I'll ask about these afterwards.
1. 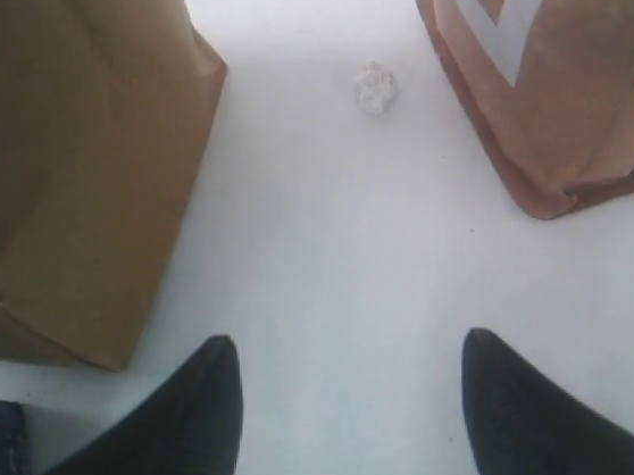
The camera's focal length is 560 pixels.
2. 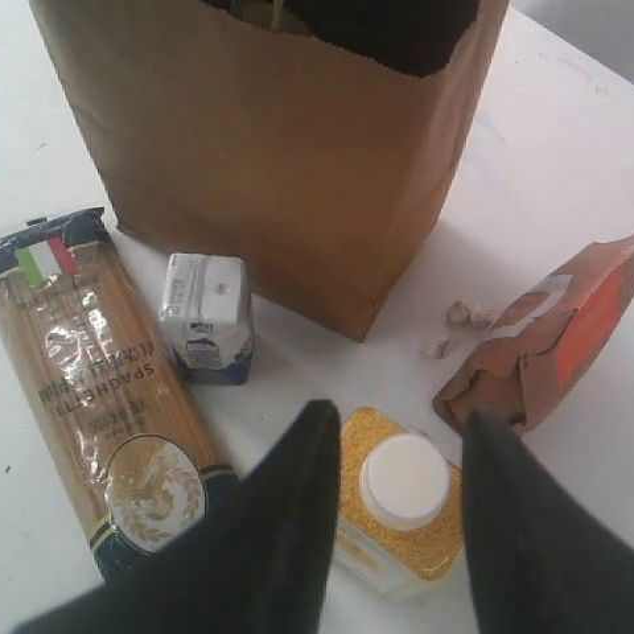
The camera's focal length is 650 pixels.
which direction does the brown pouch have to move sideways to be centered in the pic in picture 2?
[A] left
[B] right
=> [A] left
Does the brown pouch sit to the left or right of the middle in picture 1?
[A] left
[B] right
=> [A] left
